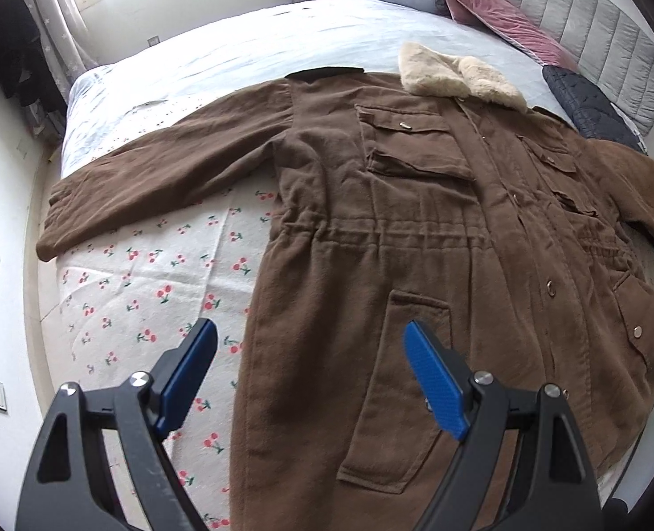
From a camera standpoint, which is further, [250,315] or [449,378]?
[250,315]

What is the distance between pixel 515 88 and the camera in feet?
1.082

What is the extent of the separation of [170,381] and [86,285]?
24.1 centimetres

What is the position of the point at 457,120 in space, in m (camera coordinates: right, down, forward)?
(0.187, -0.200, 0.315)

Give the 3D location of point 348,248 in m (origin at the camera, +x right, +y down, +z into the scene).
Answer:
(0.016, -0.013, 0.214)

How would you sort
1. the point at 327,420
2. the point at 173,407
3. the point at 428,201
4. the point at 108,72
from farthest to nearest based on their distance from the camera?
the point at 108,72 > the point at 428,201 > the point at 327,420 > the point at 173,407

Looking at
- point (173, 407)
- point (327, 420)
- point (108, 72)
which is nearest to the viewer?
point (173, 407)

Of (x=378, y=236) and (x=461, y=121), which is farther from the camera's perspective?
(x=461, y=121)

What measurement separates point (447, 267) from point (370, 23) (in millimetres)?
897

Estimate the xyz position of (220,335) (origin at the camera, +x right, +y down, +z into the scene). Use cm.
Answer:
(-8.0, 5.4, 19.3)

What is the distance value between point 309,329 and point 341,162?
0.528ft

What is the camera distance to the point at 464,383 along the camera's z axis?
7.4cm

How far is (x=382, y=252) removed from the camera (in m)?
0.215

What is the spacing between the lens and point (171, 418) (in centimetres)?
6.2

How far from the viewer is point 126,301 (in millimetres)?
200

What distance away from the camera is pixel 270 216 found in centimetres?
24.4

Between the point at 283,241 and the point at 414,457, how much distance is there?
0.622 ft

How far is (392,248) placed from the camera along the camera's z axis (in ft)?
0.710

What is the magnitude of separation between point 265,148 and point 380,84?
24.6 centimetres

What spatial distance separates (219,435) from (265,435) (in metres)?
0.040

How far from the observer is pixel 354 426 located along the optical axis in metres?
0.164

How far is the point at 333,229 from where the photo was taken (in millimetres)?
219

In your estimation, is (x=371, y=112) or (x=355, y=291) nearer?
(x=355, y=291)
